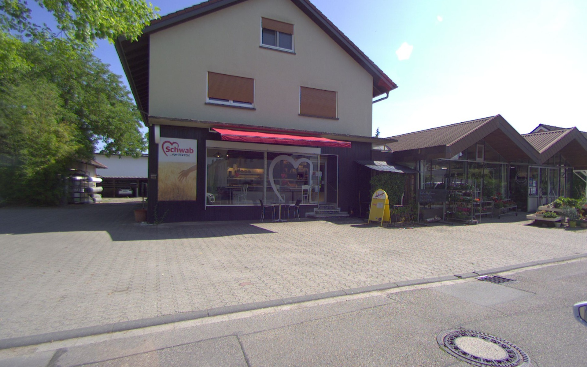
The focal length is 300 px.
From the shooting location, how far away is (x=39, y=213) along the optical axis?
44.0ft

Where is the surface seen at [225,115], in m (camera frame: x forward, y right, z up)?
(12.12, -2.83, 2.71)

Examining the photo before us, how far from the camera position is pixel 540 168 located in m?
20.2

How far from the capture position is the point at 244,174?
1758 cm

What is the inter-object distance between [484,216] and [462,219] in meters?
2.10

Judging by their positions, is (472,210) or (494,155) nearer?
(472,210)

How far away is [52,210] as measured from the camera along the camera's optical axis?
1441 centimetres

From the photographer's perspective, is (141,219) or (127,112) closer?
(141,219)

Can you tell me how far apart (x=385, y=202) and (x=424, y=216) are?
2.31 metres

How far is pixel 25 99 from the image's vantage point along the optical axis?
16.1m

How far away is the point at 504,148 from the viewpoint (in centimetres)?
1565

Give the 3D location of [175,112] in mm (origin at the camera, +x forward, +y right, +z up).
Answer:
(11363, -4524, 2644)

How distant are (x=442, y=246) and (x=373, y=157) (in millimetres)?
7512

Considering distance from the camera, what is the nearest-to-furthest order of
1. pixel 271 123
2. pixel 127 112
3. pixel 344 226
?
pixel 344 226 → pixel 271 123 → pixel 127 112

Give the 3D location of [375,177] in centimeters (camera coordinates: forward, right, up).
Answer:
(1322, 352, 35)

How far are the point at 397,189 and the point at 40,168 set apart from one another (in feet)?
59.2

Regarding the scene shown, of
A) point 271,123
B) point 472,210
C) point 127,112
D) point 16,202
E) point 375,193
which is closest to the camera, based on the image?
point 375,193

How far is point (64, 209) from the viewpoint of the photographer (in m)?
15.3

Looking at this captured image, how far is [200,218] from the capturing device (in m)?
11.8

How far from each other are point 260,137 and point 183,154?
12.1ft

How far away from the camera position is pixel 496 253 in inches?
290

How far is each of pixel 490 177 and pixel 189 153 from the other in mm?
16042
